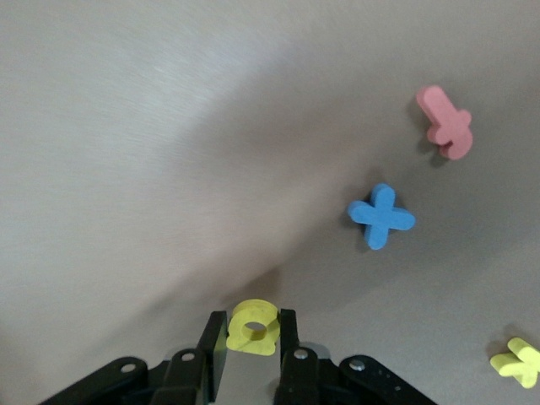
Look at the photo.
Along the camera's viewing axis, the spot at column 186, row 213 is 6.0 in out.
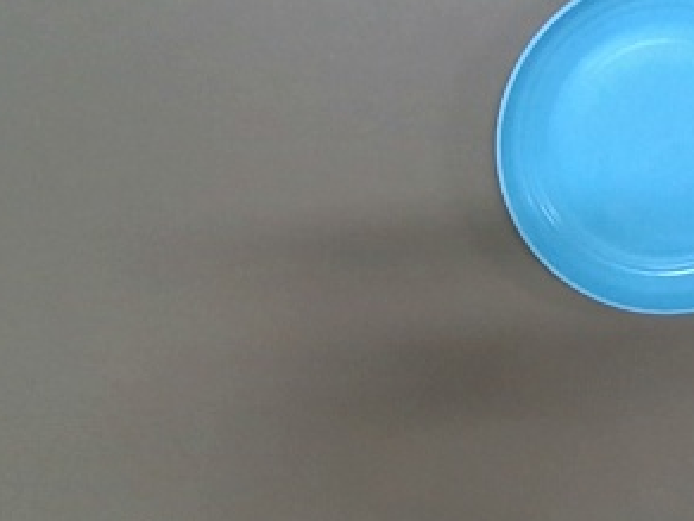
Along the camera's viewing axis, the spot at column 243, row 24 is 21.2 in out.
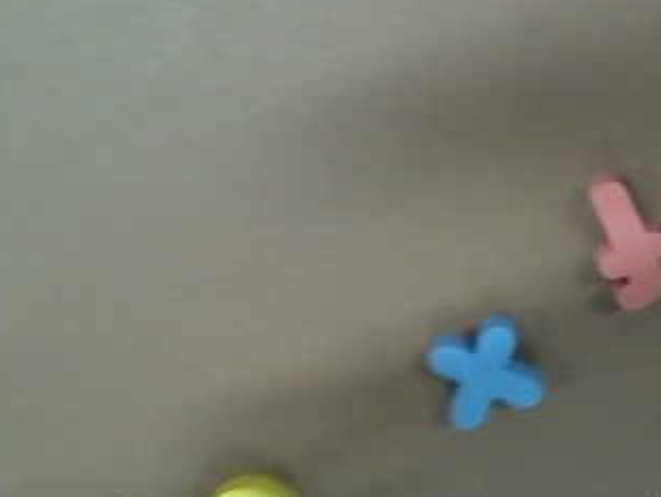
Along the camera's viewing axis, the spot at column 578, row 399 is 8.5 in out.
